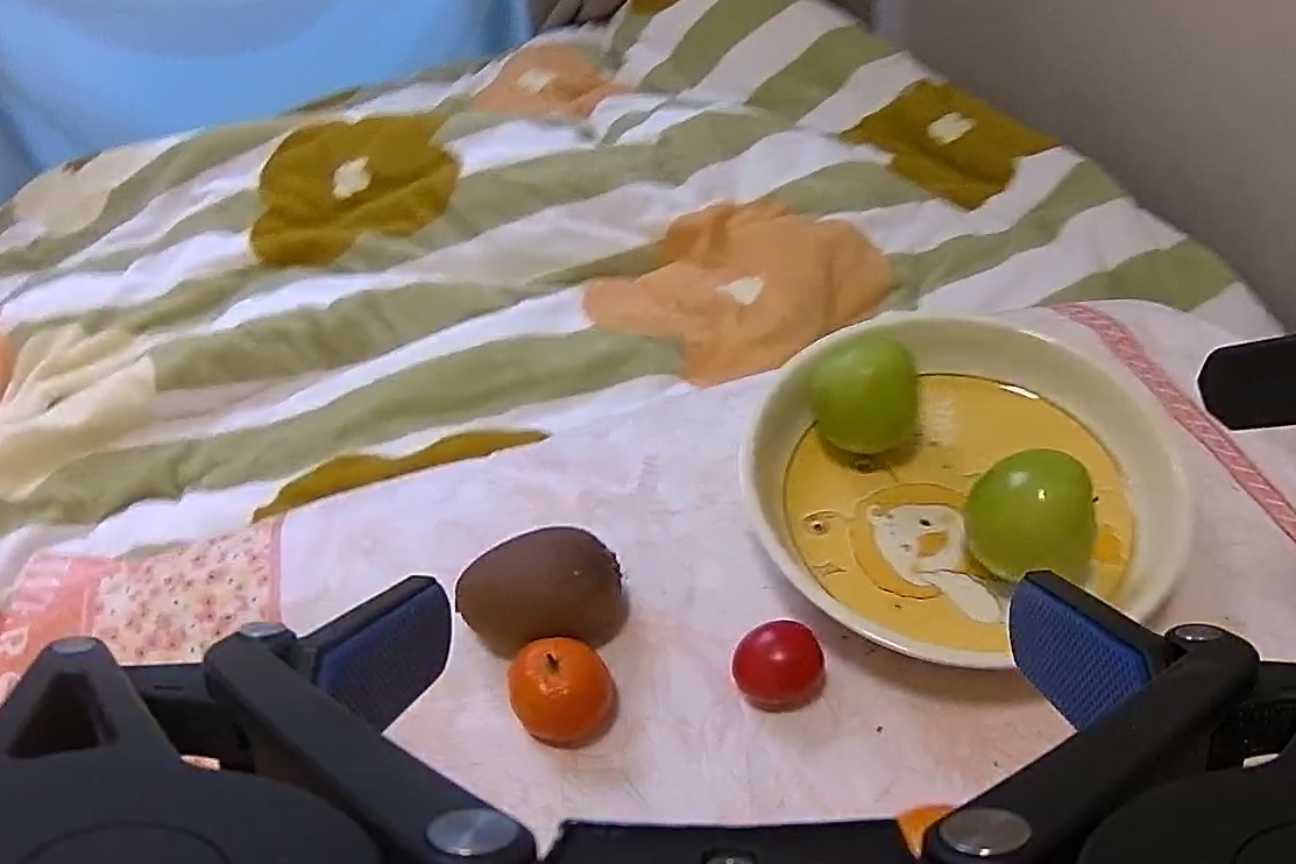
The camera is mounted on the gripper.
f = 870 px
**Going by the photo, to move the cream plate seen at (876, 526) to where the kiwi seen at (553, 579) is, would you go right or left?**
left

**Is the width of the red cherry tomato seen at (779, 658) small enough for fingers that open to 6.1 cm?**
yes

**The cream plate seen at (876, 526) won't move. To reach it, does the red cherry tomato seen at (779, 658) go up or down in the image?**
up

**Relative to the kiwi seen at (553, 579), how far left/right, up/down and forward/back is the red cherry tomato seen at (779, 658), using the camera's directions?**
right 8.6 cm; down 2.6 cm; back 1.6 cm

